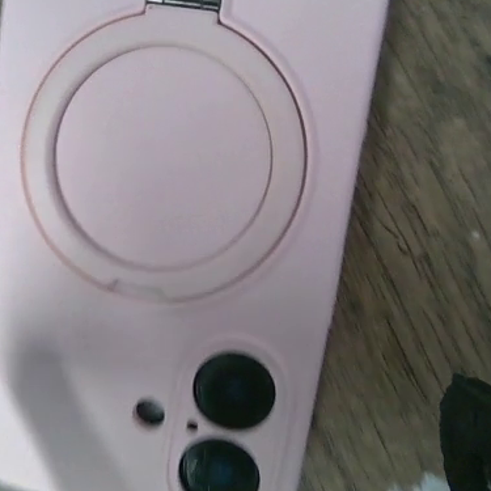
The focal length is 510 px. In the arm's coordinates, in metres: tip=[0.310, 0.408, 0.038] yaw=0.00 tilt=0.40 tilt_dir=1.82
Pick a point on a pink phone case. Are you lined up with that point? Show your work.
Pink phone case: at (186, 60)
Spot straight below the gripper: (205, 394)
Error right in the picture ≈ -0.004 m
Error up in the picture ≈ 0.066 m
Picture right, in the arm's axes = (cos(yaw), sin(yaw)) = (cos(0.00), sin(0.00)) = (1.000, 0.000)
Picture up, in the arm's axes = (-sin(yaw), cos(yaw)) = (0.000, 1.000)
Move = error right × picture right + error up × picture up = -0.004 × (1.000, 0.000) + 0.066 × (0.000, 1.000) = (-0.004, 0.066) m
New position = tip + move = (0.310, 0.408) + (-0.004, 0.066) = (0.306, 0.474) m
Distance to move = √((-0.004)² + 0.066²) = 0.066 m
Lined up (within 0.02 m)? 0.066 ≥ 0.02, so no
